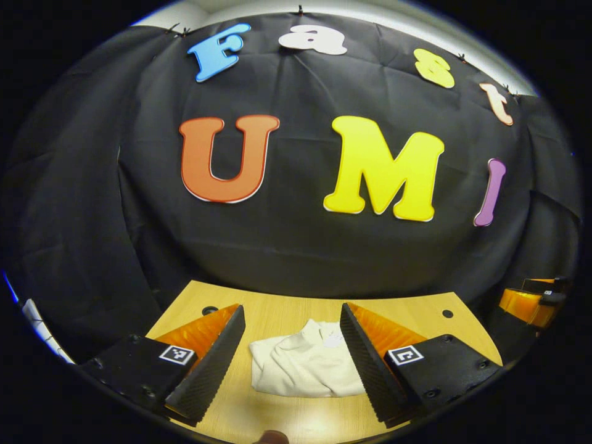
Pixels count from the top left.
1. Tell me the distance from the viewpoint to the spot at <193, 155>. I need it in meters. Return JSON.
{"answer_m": 0.309}
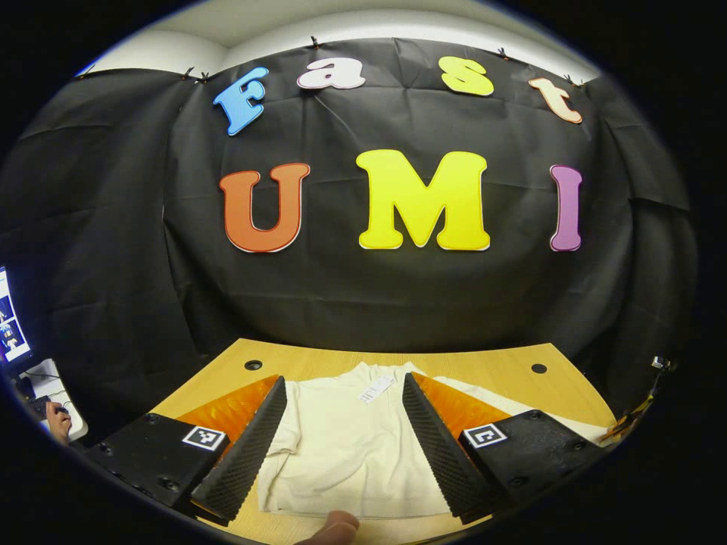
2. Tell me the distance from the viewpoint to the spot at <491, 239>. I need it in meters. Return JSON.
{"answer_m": 0.581}
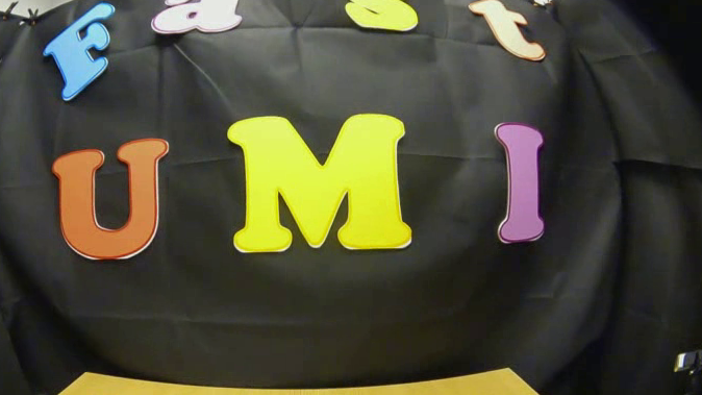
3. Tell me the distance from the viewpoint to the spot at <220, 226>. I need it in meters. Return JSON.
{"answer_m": 0.616}
